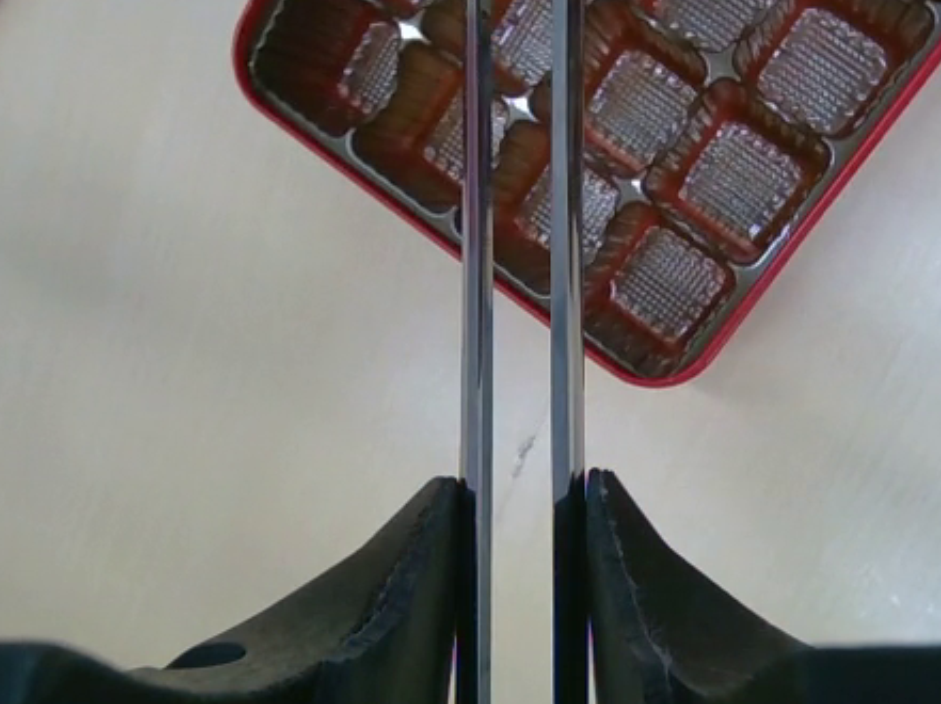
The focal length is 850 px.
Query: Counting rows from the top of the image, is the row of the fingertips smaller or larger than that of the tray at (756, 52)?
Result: larger
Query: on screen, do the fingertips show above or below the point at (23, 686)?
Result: above
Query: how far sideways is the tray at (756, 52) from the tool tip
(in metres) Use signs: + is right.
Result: +0.071
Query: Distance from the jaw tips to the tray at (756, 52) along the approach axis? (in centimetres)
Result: 17.5
